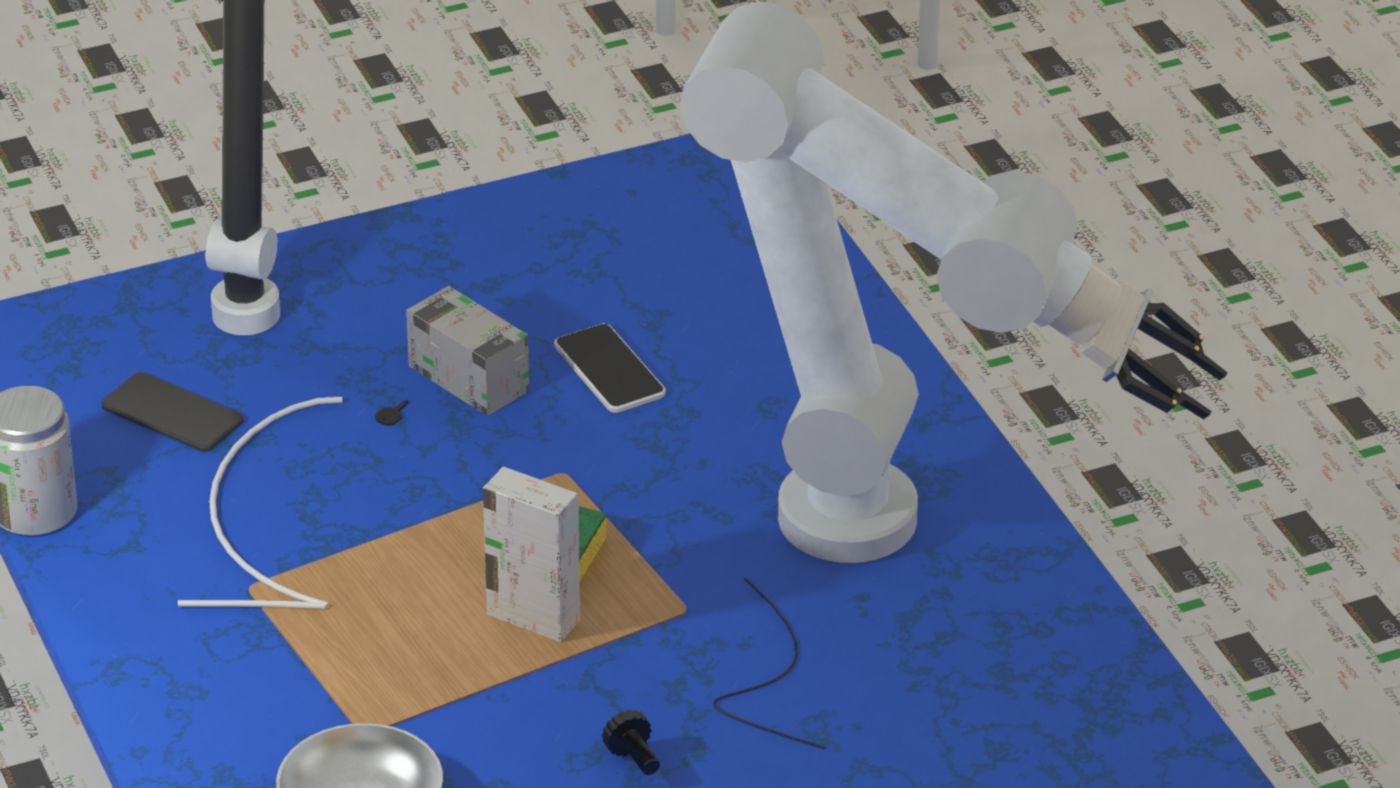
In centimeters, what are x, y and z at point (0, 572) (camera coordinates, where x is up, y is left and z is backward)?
(-21.8, 85.6, -566.2)

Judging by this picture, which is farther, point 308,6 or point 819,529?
point 308,6

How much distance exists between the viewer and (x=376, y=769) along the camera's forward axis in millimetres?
4479

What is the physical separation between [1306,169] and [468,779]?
2.251 meters

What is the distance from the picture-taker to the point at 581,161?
5.299m

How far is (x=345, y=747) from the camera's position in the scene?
448.4cm

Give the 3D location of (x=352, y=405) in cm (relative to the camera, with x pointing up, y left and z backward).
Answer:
(-1.2, 37.1, -494.1)

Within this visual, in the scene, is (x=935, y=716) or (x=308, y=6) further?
(x=308, y=6)

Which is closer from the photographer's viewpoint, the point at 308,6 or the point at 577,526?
the point at 577,526

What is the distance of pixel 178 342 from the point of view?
5.027 metres

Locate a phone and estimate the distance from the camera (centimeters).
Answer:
(172, 411), 491.8 centimeters

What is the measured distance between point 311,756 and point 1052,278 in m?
0.850

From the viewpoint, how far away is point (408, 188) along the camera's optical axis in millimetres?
6304

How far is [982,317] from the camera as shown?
4.476 m

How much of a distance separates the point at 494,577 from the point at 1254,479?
149.1cm

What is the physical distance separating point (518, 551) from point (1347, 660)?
1.359 m

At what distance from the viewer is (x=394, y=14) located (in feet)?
21.794

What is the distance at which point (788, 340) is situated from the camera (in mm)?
4631
